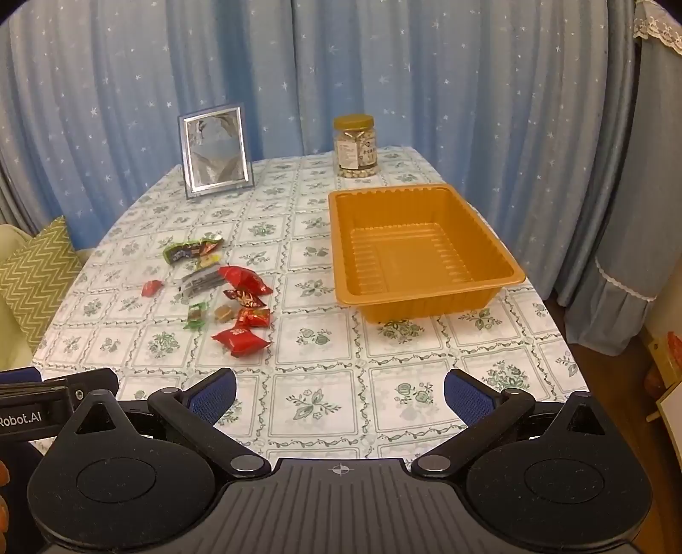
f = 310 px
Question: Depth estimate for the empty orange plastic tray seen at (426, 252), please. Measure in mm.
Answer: 479 mm

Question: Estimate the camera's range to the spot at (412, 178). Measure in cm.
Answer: 68.4 cm

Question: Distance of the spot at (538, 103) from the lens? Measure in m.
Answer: 0.821 m

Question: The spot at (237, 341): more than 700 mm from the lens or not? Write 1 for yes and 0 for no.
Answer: 0

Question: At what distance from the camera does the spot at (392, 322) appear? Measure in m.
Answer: 0.378 m

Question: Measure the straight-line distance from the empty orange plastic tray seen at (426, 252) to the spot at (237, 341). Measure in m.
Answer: 0.308 m

